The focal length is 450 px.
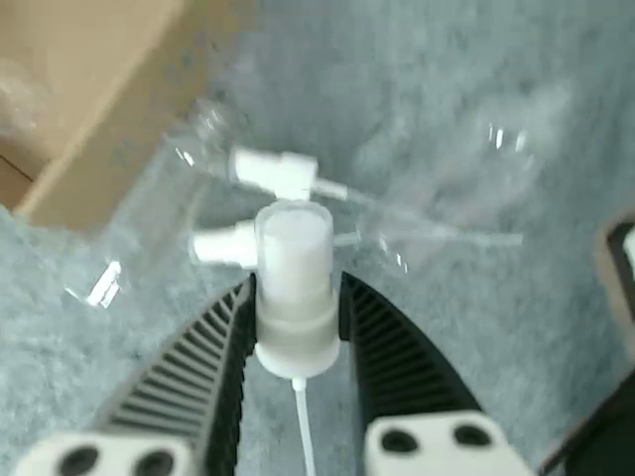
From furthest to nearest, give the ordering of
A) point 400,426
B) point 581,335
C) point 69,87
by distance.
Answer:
1. point 69,87
2. point 581,335
3. point 400,426

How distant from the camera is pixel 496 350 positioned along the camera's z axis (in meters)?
0.223

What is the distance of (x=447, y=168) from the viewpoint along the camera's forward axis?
0.236 metres

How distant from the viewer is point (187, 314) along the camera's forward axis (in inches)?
9.91

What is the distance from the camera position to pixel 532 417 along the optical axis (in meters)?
0.217

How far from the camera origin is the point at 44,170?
0.273 metres

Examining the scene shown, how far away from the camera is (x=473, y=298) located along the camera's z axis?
0.227 m

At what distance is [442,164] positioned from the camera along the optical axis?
236 millimetres

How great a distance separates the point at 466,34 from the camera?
242 mm

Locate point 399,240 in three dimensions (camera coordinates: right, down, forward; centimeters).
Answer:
(4.4, 0.0, 23.5)

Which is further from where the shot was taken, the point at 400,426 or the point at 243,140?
the point at 243,140

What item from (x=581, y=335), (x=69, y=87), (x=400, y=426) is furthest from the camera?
(x=69, y=87)

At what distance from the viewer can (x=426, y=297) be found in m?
0.230

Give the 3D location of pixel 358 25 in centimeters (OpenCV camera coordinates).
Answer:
(2.4, -12.1, 25.1)

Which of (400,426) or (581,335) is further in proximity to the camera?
(581,335)

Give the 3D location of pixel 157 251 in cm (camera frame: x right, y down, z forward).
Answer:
(-9.0, 0.6, 25.3)

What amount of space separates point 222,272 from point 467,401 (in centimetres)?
17.9

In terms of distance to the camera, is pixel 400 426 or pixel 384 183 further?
pixel 384 183

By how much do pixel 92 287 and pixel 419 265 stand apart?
0.184 metres

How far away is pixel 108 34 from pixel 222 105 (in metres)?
0.096

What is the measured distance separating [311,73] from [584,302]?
18.6 cm

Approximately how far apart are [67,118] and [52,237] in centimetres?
7.5
